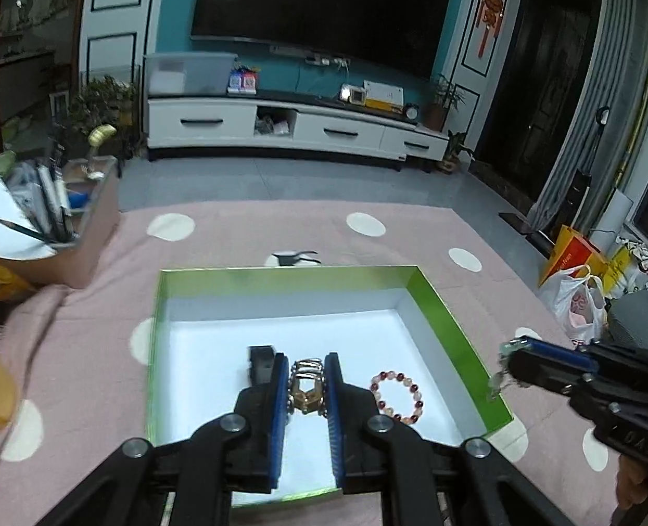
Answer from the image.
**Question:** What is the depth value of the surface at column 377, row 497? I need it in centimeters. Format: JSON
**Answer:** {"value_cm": 21.2}

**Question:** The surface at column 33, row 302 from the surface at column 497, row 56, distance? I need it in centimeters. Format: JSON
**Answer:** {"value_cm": 320.5}

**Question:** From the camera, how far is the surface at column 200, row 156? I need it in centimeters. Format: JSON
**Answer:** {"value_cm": 169.7}

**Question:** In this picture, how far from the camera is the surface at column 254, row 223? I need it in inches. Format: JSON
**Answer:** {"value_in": 19.1}

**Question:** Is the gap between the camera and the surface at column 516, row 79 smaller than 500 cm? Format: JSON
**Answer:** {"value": true}

